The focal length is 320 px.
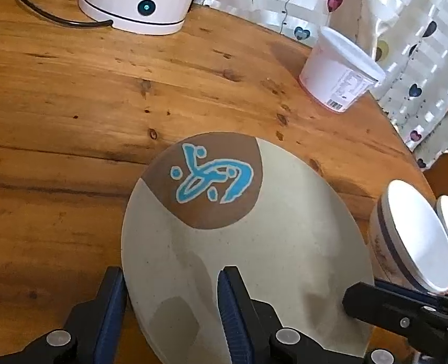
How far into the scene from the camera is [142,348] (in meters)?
0.15

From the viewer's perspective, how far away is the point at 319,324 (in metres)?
0.15

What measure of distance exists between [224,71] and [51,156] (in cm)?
24.0

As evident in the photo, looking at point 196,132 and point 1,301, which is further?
point 196,132

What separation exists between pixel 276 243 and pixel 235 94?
219mm

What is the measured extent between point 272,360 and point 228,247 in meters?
0.08

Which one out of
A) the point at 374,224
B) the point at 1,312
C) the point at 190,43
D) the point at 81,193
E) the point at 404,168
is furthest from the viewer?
the point at 404,168

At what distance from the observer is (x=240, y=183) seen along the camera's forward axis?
173 millimetres

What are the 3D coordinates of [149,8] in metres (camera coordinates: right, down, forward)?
(-0.077, -0.200, 0.325)

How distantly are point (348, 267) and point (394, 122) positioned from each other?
983 mm

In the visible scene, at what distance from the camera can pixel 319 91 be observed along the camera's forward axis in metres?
0.43

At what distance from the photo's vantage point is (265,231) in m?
0.17

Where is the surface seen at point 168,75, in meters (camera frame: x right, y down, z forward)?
(-0.053, -0.109, 0.312)

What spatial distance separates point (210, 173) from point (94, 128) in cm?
11.5

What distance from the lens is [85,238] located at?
0.17m

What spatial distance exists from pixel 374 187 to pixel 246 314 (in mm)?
340

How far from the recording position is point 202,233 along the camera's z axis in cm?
14.9

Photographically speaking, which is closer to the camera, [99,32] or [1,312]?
[1,312]

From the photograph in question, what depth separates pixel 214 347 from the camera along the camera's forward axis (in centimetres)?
11.8

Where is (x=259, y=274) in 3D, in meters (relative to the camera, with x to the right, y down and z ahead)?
(0.018, 0.045, 0.154)

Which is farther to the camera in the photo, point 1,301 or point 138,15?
point 138,15

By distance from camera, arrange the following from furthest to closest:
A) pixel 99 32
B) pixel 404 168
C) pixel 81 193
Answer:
1. pixel 404 168
2. pixel 99 32
3. pixel 81 193

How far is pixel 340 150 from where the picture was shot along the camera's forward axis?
0.38m
